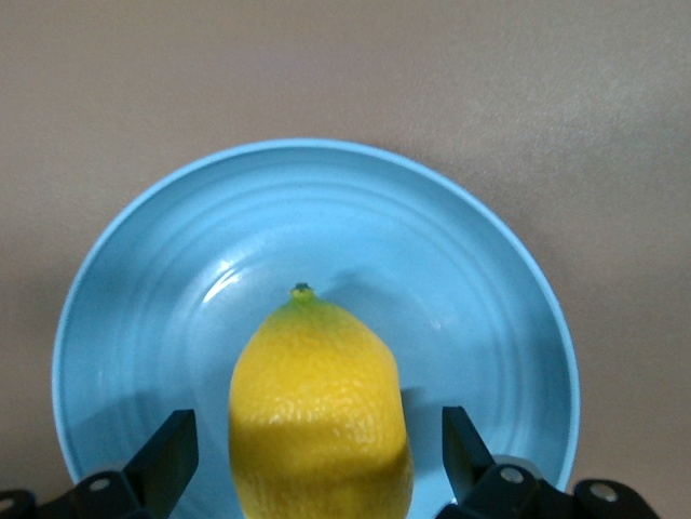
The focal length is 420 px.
Operator: For a person standing where the camera is and facing the same way, which hand, left or right, is farther from the blue plate near <162, 281>?
Robot: Right.
Operator: Swinging the camera left or right: which one points it more away from the blue plate near <162, 281>?
Robot: Right.
